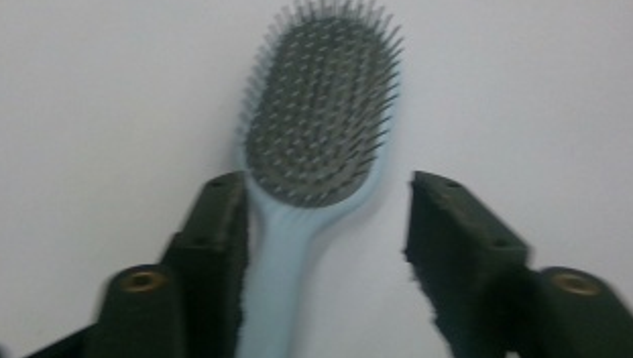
* **line length the hairbrush handle @ (271,291) to the spot at (416,127):** 0.11 meters
* **camera depth of the hairbrush handle @ (271,291):** 0.20 meters
* **the spot at (55,314) camera range:** 0.20 meters
* **the spot at (526,330) distance from viewpoint:** 0.07 meters
